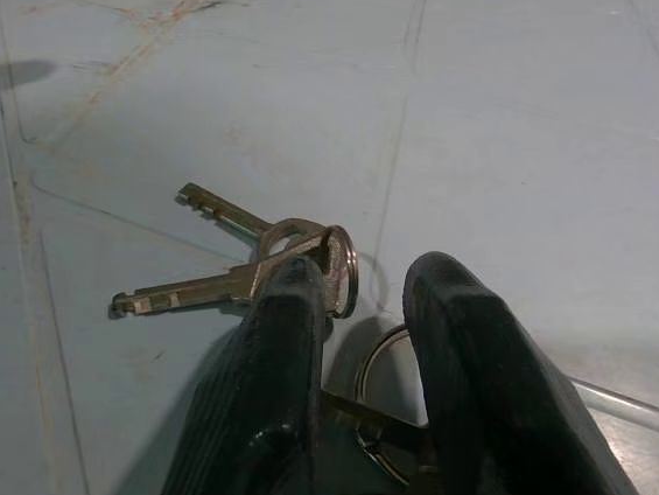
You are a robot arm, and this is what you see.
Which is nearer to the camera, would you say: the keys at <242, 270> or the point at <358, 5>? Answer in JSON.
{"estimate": "keys at <242, 270>"}
